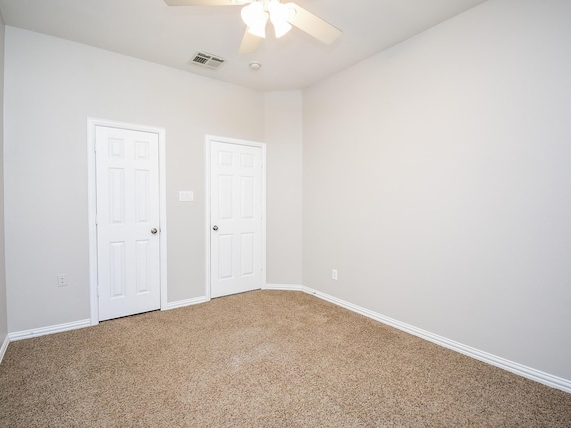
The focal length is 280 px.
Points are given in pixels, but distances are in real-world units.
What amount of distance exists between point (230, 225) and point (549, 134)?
3252 millimetres

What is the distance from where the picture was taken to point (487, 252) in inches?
88.4

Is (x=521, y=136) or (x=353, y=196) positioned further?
(x=353, y=196)

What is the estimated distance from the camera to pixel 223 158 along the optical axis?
12.3 ft

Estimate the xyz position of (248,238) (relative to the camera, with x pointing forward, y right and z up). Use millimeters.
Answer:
(3987, -520, -344)

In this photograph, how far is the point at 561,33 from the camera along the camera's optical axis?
1879 mm

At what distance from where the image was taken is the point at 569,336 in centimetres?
188

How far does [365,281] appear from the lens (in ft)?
10.5

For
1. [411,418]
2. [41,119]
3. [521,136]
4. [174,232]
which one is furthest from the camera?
[174,232]

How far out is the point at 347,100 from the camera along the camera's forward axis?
3.36 meters

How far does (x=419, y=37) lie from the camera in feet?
8.68

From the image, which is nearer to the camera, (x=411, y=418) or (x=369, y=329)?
(x=411, y=418)

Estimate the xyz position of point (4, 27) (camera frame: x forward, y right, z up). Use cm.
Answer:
(249, -247, 164)

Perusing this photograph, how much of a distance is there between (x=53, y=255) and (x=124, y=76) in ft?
6.46

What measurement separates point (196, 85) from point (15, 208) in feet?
7.34

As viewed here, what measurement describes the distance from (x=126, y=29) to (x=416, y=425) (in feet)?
12.3

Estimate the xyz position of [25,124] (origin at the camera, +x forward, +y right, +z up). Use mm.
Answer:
(2596, -2376, 819)

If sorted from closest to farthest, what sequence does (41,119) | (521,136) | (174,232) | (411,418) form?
(411,418) < (521,136) < (41,119) < (174,232)

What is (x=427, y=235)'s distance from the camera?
2628mm

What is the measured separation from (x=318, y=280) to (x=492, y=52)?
2.92 meters

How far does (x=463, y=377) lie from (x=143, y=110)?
387 cm

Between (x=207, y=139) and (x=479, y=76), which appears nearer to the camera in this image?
(x=479, y=76)

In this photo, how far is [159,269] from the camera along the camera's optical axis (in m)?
3.30
